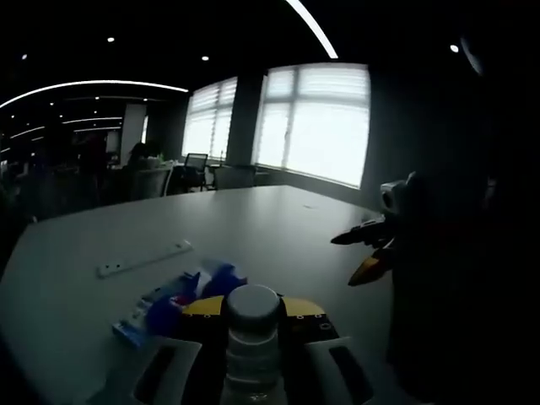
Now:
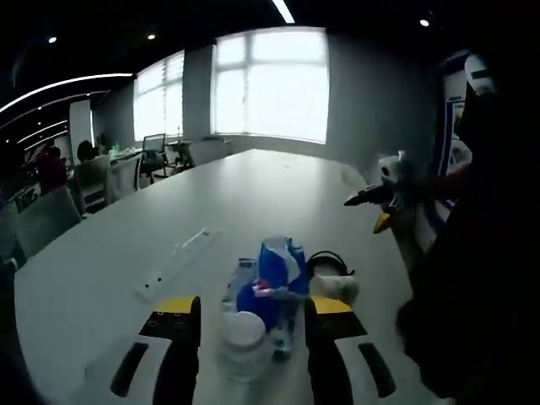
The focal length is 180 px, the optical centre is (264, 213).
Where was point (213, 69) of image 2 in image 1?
[261, 99]
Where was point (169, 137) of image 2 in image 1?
[212, 159]
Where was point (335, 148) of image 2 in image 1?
[369, 195]
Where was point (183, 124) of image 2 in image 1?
[227, 149]
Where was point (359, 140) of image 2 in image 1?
hidden
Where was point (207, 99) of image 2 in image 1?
[252, 129]
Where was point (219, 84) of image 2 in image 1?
[265, 115]
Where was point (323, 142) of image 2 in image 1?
[357, 187]
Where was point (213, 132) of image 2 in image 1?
[253, 162]
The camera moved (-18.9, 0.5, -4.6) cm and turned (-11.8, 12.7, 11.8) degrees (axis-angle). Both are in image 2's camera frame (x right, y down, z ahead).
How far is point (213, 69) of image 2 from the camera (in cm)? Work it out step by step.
Same point in image 1: (261, 99)
Lens distortion: too large to triangulate
Depth by eye ≈ 205.7 cm
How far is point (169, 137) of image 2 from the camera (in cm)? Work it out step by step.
Same point in image 1: (212, 159)
Lens distortion: too large to triangulate
Depth by eye ≈ 299.5 cm
